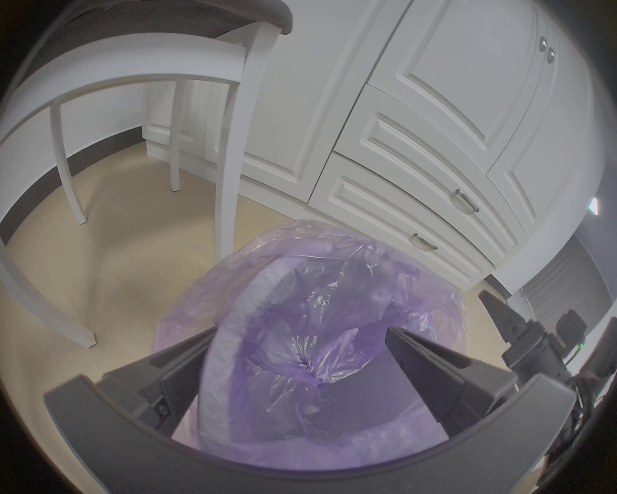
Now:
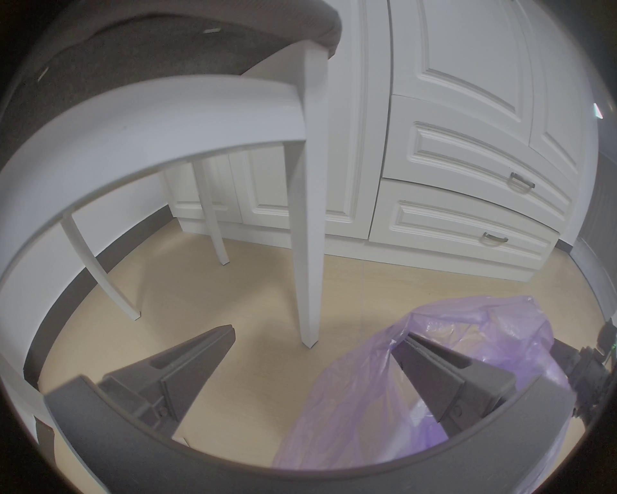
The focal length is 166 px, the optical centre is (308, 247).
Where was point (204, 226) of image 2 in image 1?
[167, 153]
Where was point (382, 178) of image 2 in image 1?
[332, 151]
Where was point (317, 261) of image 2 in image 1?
[233, 178]
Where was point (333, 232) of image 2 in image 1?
[278, 187]
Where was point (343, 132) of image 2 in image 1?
[313, 101]
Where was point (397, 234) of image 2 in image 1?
[334, 206]
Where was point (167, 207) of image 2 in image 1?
[140, 128]
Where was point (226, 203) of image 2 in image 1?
[193, 135]
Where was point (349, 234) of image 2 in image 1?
[292, 194]
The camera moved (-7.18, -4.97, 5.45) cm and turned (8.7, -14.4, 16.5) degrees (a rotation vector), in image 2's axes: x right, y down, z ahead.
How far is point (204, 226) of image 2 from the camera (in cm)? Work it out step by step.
Match in image 1: (167, 153)
Lens distortion: too large to triangulate
Depth by eye ≈ 61.9 cm
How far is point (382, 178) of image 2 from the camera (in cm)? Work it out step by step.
Match in image 1: (332, 151)
Lens distortion: too large to triangulate
Depth by eye ≈ 35.0 cm
